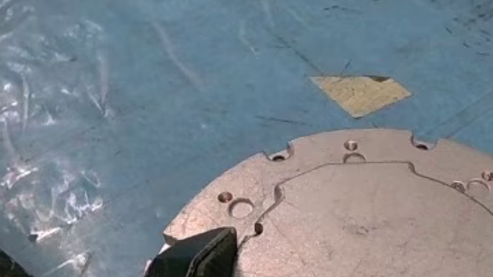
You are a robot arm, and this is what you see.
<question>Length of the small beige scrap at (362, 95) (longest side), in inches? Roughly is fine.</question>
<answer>Probably 1 inch.</answer>
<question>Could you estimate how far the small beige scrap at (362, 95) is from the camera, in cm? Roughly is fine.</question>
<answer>20 centimeters.</answer>
